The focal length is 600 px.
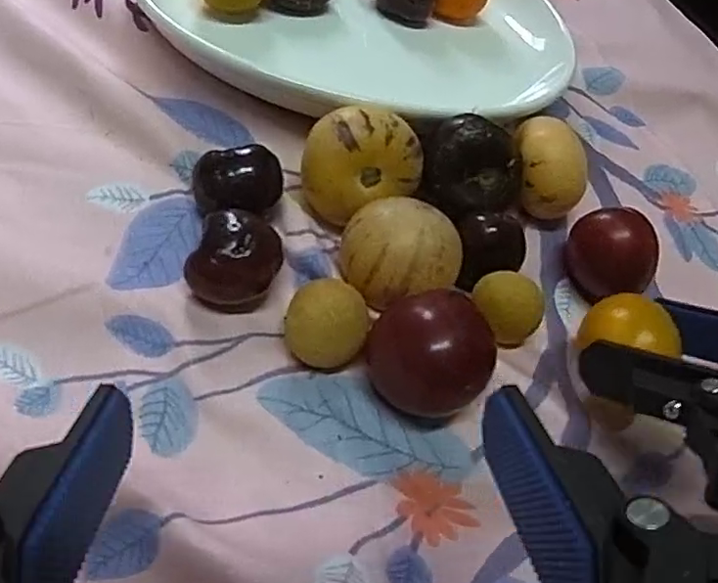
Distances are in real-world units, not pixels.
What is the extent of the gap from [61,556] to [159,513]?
0.236 ft

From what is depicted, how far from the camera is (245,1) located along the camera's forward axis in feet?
0.897

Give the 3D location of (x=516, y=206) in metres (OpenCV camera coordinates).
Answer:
(0.072, -0.037, 0.263)

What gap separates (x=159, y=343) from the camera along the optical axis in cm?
18.3

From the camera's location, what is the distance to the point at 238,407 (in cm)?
17.7

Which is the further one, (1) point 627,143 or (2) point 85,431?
(1) point 627,143

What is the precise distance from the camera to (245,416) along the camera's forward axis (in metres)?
0.176

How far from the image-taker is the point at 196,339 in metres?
0.187

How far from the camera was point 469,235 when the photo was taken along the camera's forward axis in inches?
8.58

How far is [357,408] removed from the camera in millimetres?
187

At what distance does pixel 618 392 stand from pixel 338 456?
0.087 metres

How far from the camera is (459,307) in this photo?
17.9 centimetres

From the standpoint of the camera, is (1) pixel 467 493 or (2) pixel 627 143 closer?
(1) pixel 467 493

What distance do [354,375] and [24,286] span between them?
0.115 m

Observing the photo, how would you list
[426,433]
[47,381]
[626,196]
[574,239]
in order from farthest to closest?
1. [626,196]
2. [574,239]
3. [426,433]
4. [47,381]

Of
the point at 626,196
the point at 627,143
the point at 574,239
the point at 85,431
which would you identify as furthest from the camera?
the point at 627,143

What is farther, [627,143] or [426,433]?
[627,143]

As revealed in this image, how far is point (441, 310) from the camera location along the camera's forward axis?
0.582 feet

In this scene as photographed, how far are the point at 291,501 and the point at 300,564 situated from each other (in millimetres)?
23

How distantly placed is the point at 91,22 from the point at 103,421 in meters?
0.248

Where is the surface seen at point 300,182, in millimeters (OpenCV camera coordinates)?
(-21, -41, 221)

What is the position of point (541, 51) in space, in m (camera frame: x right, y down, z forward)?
(0.111, -0.140, 0.327)

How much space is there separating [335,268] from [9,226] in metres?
0.121
